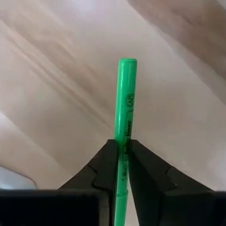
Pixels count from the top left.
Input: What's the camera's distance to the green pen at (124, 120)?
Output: Roughly 9.9 centimetres from the viewpoint.
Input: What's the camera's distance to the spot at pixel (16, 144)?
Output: Roughly 17.4 centimetres from the viewpoint.
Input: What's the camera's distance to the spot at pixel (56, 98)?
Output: Roughly 16.3 centimetres from the viewpoint.
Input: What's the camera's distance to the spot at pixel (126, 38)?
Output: Roughly 15.1 centimetres from the viewpoint.
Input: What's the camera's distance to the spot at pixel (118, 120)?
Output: Roughly 10.0 centimetres from the viewpoint.
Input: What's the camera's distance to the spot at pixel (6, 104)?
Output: Roughly 16.6 centimetres from the viewpoint.
